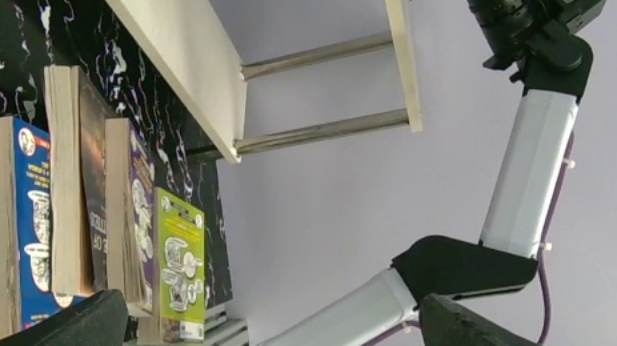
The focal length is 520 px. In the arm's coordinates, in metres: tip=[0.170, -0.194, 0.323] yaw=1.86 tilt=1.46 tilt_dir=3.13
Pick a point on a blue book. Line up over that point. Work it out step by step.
Blue book: at (15, 205)
Spot straight below the gripper: left of the picture
Error right in the picture ≈ 0.137 m
Error up in the picture ≈ 0.139 m
Picture right, in the arm's axes = (cos(yaw), sin(yaw)) = (cos(1.86), sin(1.86)) = (-0.285, 0.958)
Picture up, in the arm's axes = (-sin(yaw), cos(yaw)) = (-0.958, -0.285)
Move = error right * picture right + error up * picture up = 0.137 * (-0.285, 0.958) + 0.139 * (-0.958, -0.285) = (-0.172, 0.092) m
New position = tip + move = (0.170, -0.194) + (-0.172, 0.092) = (-0.002, -0.102) m
Length of the move = sqrt((-0.172)^2 + 0.092^2) = 0.195 m
Already lined up (within 0.02 m)? 0.195 >= 0.02, so no
